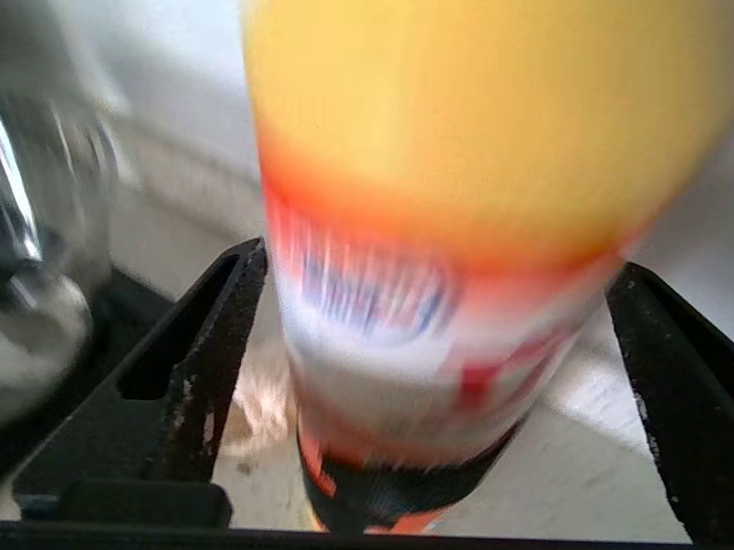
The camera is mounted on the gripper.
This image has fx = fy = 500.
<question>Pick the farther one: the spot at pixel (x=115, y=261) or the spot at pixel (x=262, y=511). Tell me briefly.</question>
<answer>The more distant is the spot at pixel (x=115, y=261).</answer>
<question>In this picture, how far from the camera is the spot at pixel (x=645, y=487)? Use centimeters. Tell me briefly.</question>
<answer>It's about 20.3cm away.</answer>
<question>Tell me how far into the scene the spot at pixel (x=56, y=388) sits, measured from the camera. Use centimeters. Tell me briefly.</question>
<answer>It's 21.5cm away.</answer>
